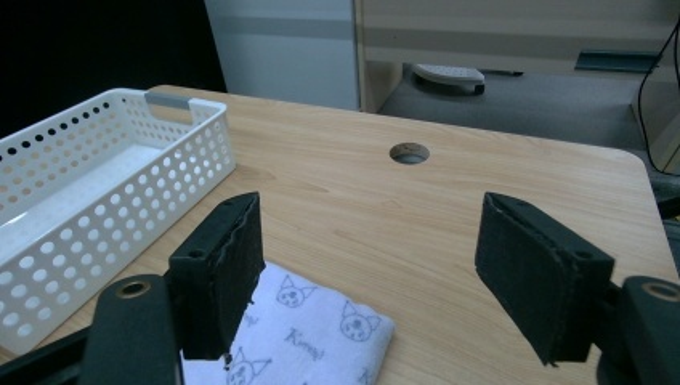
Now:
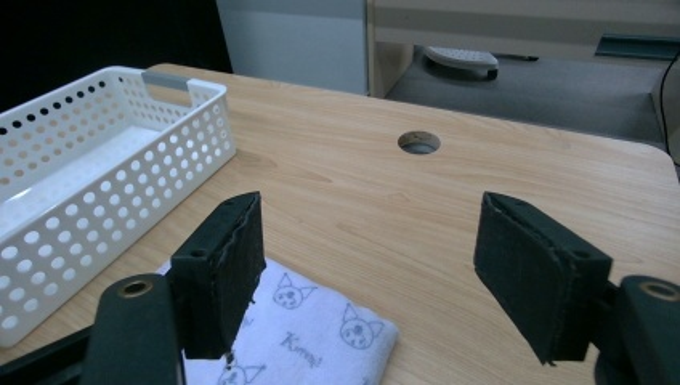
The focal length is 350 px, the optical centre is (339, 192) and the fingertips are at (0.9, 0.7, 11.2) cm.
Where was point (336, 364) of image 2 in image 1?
[337, 356]
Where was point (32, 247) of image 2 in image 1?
[47, 257]
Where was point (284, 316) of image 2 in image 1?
[288, 314]
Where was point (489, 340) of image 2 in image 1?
[480, 332]
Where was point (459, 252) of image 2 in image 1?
[450, 253]
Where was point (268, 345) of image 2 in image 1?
[273, 341]
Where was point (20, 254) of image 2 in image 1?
[35, 263]
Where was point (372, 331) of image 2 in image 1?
[370, 325]
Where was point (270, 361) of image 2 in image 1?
[275, 355]
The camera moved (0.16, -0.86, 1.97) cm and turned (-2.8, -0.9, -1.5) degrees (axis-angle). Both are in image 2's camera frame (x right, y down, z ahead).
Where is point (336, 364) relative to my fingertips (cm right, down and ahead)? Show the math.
In image 1: (337, 356)
Lens distortion: small
Without the rotation = (337, 356) rotated by (2.8, 0.9, 1.5) degrees = (339, 336)
Parallax in y = 336 - 364 = -28 px
Pixels from centre = 336 - 192 = 144 px
Depth = (focal length * move down - pixels from centre * move ahead) / parallax = (350 * (-0.86) - 144 * 1.97) / (-28) = (-301 - 283.68) / (-28) = -584.68 / (-28) = 20.9 cm
Right of the camera = (x - centre x) * depth / focal length = (336 - 339) * 20.9 / 350 = -0.2 cm
Down from the camera = (y - centre y) * depth / focal length = (364 - 192) * 20.9 / 350 = 10.3 cm
From the fingertips = (right, down, depth) - fingertips = (-0.2, 10.3, 20.9) - (0.9, 0.7, 11.2) = (-1.1, 9.6, 9.7) cm
If I closed now, would that point be between the fingertips? no
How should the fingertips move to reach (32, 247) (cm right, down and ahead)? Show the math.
In image 1: (47, 257)
Lens distortion: small
Without the rotation = (47, 257) rotated by (2.8, 0.9, 1.5) degrees = (57, 231)
Parallax in x = 57 - 32 = 25 px
Pixels from centre = 57 - 339 = -282 px
Depth = (focal length * move right - pixels from centre * move ahead) / parallax = (350 * 0.16 - (-282) * 1.97) / 25 = (56 - (-555.54)) / 25 = 611.54 / 25 = 24.5 cm
Right of the camera ≈ -21.7 cm
Down from the camera ≈ 4.0 cm
From the fingertips = (right, down, depth) - fingertips = (-21.7, 4.0, 24.5) - (0.9, 0.7, 11.2) = (-22.6, 3.3, 13.3) cm
If I closed now, would that point be between the fingertips? no
